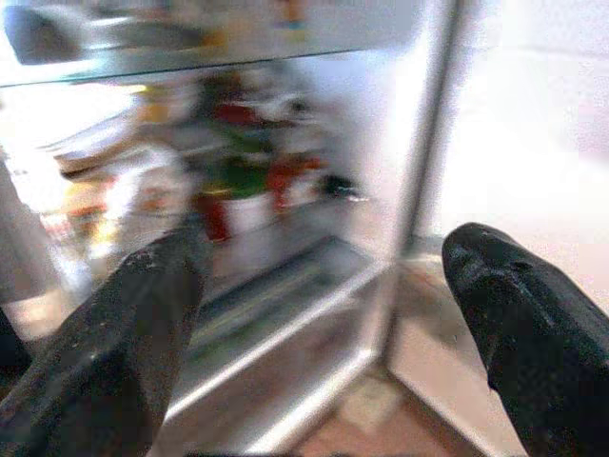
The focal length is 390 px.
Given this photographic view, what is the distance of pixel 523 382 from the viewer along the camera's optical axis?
6.9cm

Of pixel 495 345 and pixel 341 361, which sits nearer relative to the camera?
pixel 495 345

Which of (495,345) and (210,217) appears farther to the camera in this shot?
(210,217)

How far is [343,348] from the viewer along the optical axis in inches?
32.74

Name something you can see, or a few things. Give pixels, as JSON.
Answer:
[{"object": "clear bottom drawer", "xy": [285, 306]}]

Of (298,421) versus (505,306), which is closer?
(505,306)

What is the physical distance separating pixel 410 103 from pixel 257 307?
40.2cm

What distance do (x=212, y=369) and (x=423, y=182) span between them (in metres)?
0.420

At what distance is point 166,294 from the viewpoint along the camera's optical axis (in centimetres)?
7.2

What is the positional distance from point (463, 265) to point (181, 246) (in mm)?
65

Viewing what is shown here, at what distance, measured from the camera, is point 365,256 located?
0.752 m

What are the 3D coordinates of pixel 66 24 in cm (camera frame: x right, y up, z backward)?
(-23.1, 19.5, -36.9)

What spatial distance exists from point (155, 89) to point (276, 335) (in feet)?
1.293

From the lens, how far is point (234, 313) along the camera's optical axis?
24.17 inches

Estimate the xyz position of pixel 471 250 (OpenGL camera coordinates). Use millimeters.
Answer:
(38, -5, -90)

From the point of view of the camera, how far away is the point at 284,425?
0.722 m

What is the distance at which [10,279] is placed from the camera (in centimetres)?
25.9

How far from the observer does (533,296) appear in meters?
0.068
